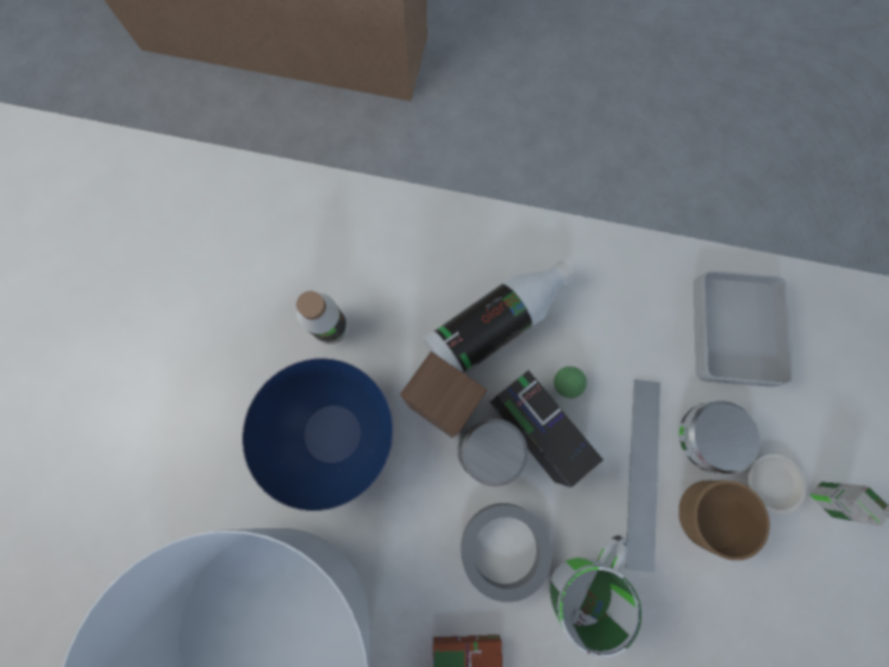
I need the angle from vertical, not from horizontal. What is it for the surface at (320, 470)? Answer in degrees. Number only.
50

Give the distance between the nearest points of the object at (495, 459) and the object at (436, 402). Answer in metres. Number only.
0.008

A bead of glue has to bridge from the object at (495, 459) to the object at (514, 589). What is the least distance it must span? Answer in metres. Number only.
0.029

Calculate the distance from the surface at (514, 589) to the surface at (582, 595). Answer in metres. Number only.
0.085

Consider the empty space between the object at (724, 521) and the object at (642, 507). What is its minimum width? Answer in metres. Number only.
0.028

